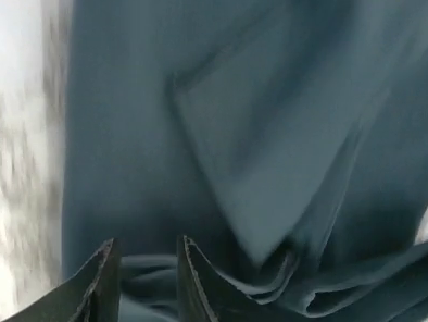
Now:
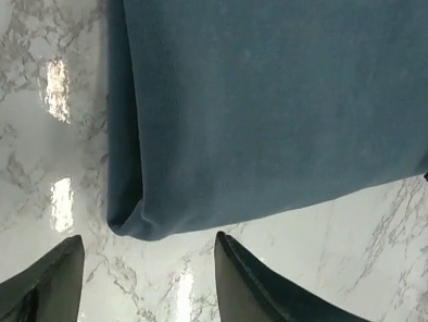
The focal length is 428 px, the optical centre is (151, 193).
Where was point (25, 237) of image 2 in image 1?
out of view
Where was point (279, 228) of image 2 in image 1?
out of view
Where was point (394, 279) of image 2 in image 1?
out of view
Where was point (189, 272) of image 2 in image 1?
out of view
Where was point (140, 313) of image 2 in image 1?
out of view
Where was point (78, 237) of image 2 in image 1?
on the gripper
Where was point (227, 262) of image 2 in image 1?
on the gripper
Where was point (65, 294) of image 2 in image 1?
on the gripper
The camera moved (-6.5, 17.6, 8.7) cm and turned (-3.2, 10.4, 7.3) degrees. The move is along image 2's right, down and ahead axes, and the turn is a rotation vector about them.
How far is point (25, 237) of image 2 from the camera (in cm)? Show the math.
Same point in image 1: out of view, so can't triangulate
Estimated depth: about 17.2 cm
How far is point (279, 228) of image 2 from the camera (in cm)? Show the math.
Same point in image 1: out of view, so can't triangulate
Estimated depth: about 25.0 cm
